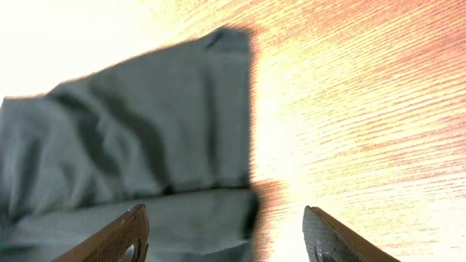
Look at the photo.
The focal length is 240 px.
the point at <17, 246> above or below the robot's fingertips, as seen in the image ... below
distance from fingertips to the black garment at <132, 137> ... 19.9 cm
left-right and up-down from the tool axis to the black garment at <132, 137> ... left by 11.0 cm, then down by 4.4 cm
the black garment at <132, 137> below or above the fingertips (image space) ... above
